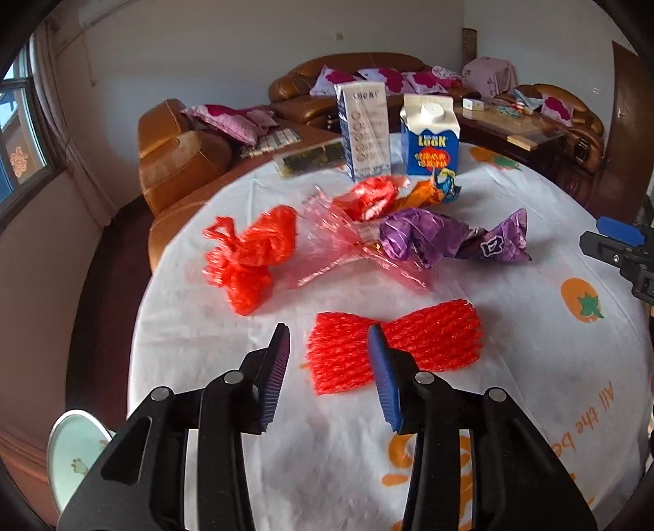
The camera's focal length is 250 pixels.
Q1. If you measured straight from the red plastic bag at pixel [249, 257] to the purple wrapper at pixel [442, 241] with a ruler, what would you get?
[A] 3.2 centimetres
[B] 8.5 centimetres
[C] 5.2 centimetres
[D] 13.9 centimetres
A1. D

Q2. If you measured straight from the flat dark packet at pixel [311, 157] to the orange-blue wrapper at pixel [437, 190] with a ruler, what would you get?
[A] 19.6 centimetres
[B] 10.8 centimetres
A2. A

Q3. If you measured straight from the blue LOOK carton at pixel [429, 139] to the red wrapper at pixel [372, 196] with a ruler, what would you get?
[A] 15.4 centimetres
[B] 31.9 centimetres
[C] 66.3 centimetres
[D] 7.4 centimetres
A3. A

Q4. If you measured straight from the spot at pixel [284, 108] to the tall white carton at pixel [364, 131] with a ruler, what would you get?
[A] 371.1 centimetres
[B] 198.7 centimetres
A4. B

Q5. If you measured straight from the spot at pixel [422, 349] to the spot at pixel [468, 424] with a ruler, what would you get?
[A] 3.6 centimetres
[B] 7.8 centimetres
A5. B

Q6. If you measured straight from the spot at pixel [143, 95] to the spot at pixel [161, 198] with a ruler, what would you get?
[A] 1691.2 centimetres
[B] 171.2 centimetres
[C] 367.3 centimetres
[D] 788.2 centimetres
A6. B

